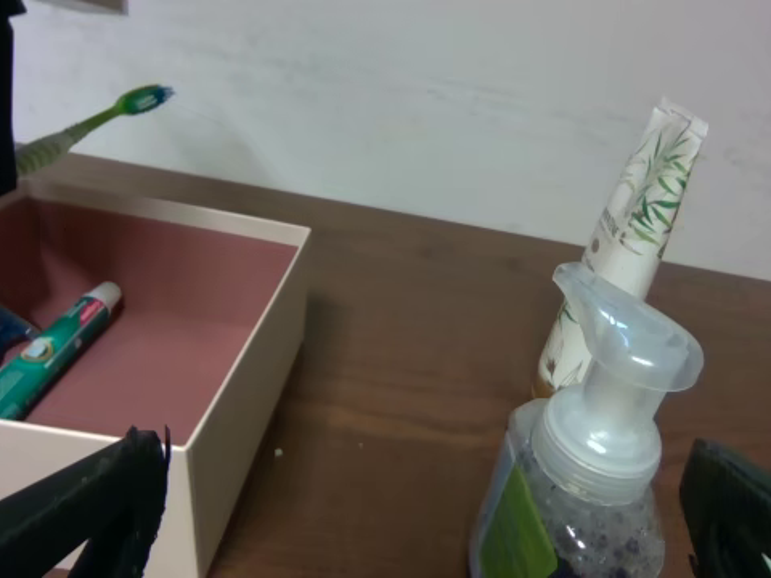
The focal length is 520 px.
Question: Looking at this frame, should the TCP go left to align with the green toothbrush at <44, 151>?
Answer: yes

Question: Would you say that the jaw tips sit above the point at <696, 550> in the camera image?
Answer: yes

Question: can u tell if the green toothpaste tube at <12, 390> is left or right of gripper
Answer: left

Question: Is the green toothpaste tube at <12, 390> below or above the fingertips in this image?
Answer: above

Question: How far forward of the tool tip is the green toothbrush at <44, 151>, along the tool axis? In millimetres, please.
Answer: 207 mm

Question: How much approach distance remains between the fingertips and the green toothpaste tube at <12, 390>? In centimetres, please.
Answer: 16 cm

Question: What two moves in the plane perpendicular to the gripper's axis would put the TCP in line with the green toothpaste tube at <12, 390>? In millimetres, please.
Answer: left: 224 mm, down: 97 mm

